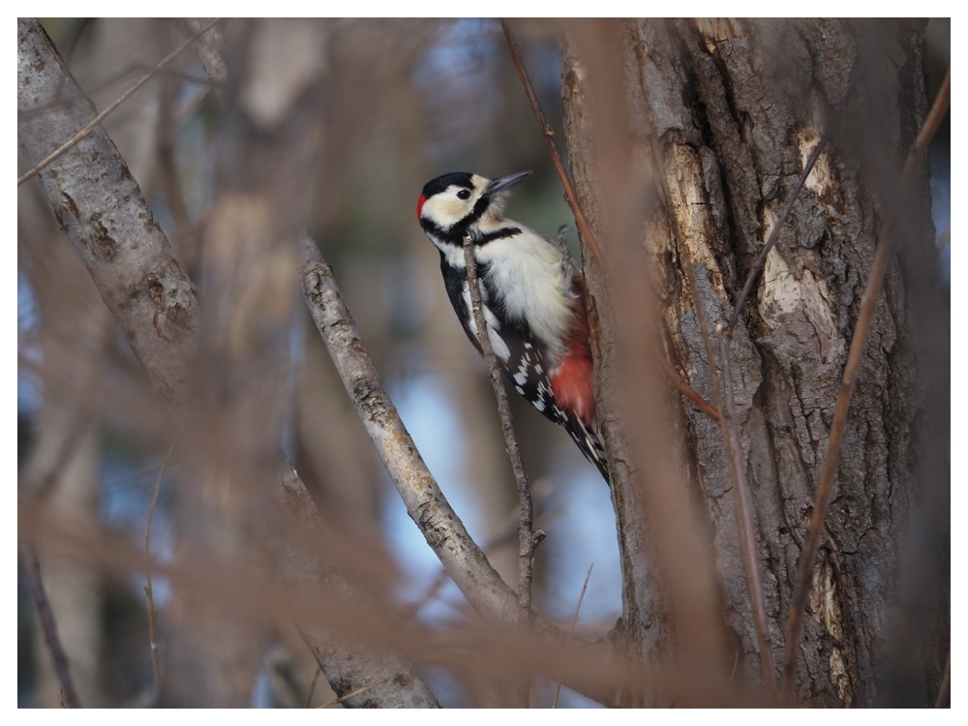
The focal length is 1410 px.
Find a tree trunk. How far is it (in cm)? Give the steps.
Location: (708, 224)
Edge pixels: (732, 20), (804, 703)
Size in the image = √((804 − 732)² + (703 − 20)²) = 687 px
Actual size ≈ 36.1 cm
Depth = focal length × actual size / size in the image = 1410 × 36.1 / 687 = 74.1 cm
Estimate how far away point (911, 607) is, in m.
0.740
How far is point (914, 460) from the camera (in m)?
0.745
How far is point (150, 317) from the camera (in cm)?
79.2
